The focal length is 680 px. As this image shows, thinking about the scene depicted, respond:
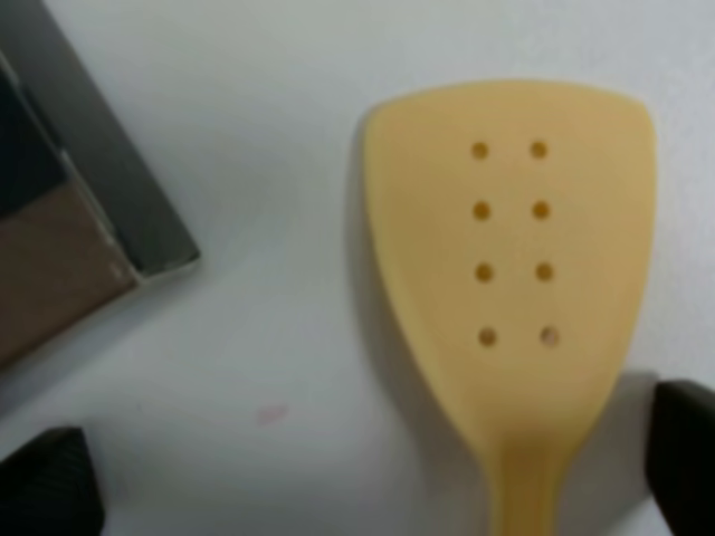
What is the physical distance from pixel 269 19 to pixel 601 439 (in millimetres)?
93

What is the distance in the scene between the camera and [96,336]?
0.122 m

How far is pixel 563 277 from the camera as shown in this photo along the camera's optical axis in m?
0.109

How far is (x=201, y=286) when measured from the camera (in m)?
0.120

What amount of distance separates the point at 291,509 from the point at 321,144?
2.60 inches

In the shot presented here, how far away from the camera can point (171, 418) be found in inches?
4.84

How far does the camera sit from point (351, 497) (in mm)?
124

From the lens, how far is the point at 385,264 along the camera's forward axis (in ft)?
0.361

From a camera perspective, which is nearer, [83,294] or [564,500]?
[83,294]

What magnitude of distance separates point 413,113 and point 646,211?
0.133 feet

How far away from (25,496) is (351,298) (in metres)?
0.058

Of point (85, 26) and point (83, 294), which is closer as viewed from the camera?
point (83, 294)

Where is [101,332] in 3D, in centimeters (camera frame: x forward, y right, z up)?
(12.1, -4.7, -1.1)

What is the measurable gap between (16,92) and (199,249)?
0.042 metres

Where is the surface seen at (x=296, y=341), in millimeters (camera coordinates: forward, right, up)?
(121, -12, -12)

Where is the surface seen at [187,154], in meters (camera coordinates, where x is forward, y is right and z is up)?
(0.117, -0.030, 0.020)

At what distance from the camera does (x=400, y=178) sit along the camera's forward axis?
11.0cm

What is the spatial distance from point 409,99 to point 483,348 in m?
0.042

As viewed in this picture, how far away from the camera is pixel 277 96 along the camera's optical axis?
116 mm

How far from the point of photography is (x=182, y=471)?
12.4 cm
